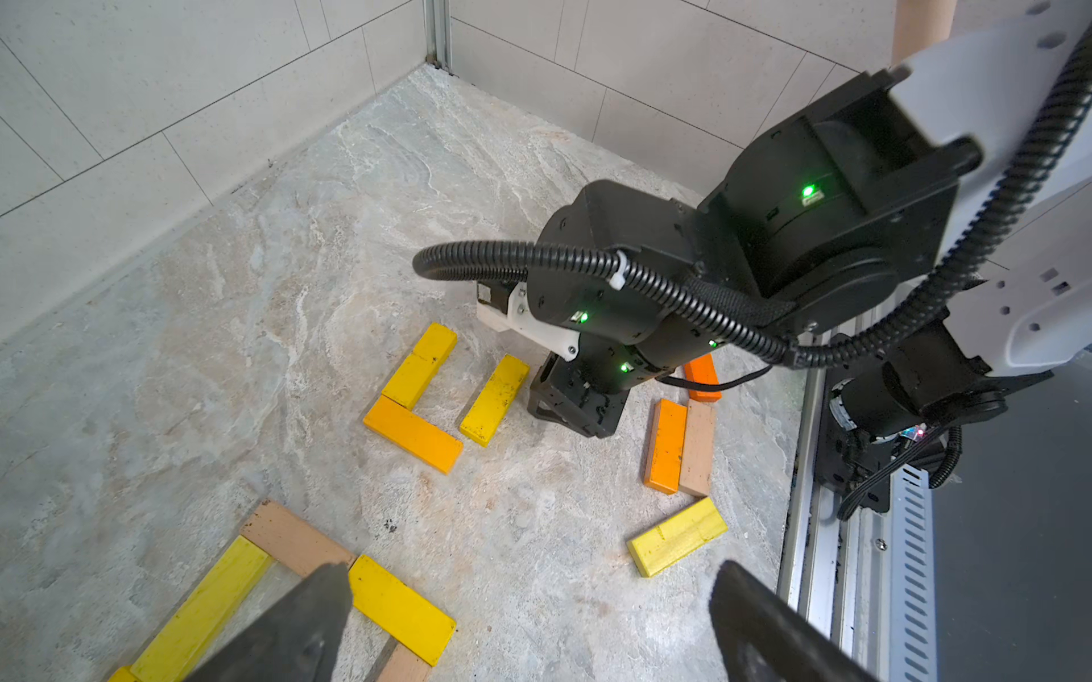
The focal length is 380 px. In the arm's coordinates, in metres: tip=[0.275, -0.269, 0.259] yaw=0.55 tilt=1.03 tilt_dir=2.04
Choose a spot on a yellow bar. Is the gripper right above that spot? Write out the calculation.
Yellow bar: at (402, 609)
Going straight down, the gripper lands at: (492, 598)
Gap right in the image ~ -0.067 m
Gap up in the image ~ -0.007 m
Image right, in the arm's axes = (cos(yaw), sin(yaw)) = (cos(0.55), sin(0.55)) = (0.853, 0.523)
Image up, in the arm's axes = (-sin(yaw), cos(yaw)) = (-0.523, 0.853)
Move = gap right * image right + gap up * image up = -0.067 * (0.853, 0.523) + (-0.007) * (-0.523, 0.853) = (-0.053, -0.041) m
Target = tip + move = (0.275, -0.269) + (-0.053, -0.041) = (0.222, -0.310) m
Length of the move = sqrt((-0.053)**2 + (-0.041)**2) = 0.067 m
Lined up (within 0.02 m)? 0.067 >= 0.02, so no
